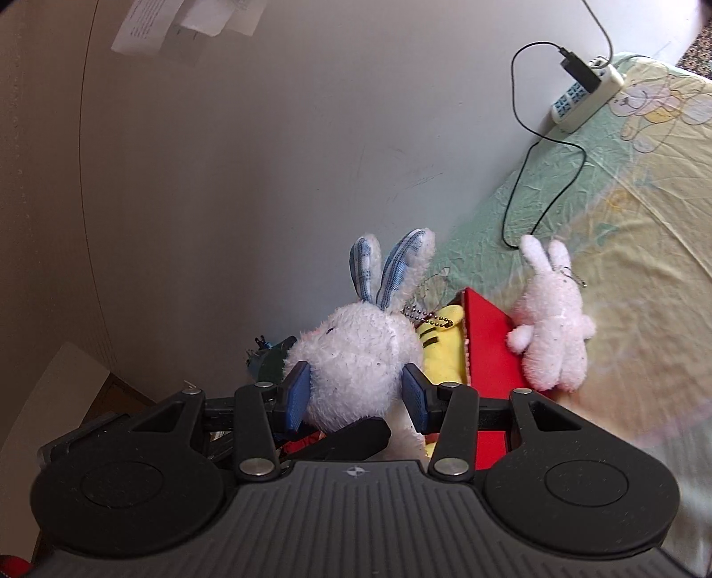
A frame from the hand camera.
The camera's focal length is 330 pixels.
the red box seen at (490, 351) z-depth	0.272 metres
sensor-to-white rabbit seen at (361, 351) distance	0.141 metres
the spot at pixel (435, 189)-the spot at pixel (402, 28) closer to camera	the spot at pixel (402, 28)
the spot at pixel (143, 231)/the spot at pixel (296, 111) farther from lens	the spot at pixel (143, 231)
the spot at pixel (476, 375) depth estimate	0.243 metres
the red box seen at (490, 351) to the spot at pixel (632, 388) dist	0.142 metres
the white rabbit seen at (361, 351) to the spot at pixel (435, 189) dist	0.627 metres
Euclidean the spot at pixel (143, 231)–the spot at pixel (220, 193)	0.407 metres
